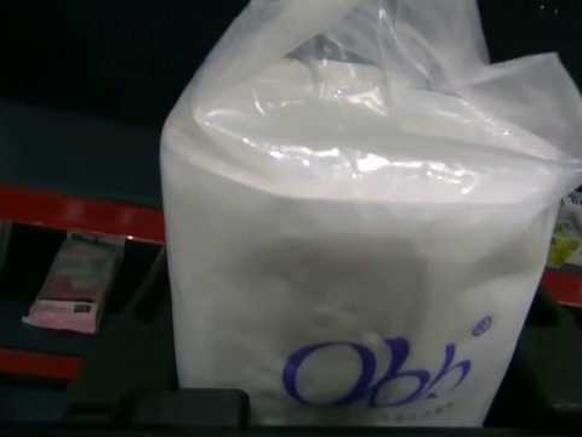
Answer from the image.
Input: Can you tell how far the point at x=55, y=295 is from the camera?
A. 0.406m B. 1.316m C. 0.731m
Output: C
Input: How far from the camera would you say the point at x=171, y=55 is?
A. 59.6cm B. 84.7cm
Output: A
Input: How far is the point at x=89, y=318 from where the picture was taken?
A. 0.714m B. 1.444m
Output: A
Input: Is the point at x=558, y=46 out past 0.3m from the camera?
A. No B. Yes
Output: B
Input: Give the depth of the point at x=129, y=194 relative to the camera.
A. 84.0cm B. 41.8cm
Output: B
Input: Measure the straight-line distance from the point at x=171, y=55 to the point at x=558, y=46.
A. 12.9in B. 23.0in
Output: B
